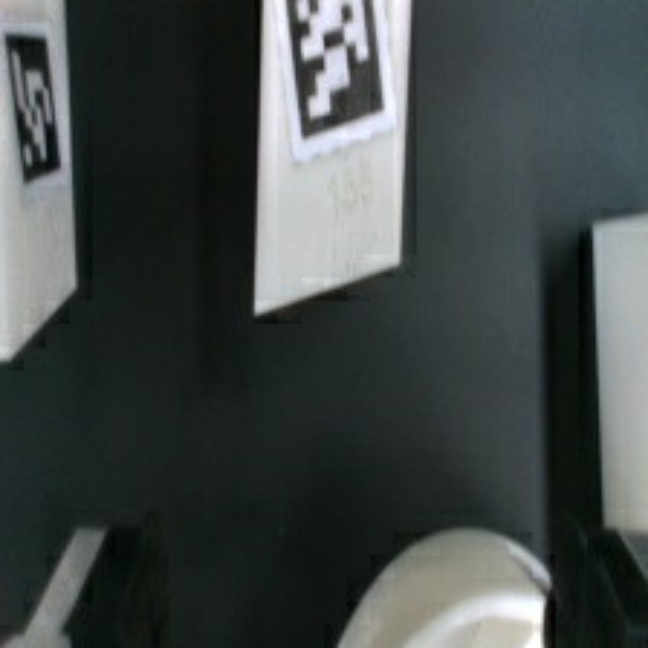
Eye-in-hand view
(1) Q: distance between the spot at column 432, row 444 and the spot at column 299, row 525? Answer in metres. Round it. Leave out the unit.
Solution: 0.04
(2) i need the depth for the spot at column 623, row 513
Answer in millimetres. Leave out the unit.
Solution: 139
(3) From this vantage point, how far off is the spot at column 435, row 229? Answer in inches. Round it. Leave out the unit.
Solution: 6
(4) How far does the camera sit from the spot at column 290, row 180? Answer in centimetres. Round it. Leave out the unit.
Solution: 11
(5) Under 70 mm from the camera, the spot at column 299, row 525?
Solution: No
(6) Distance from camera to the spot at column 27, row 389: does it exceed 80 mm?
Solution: Yes
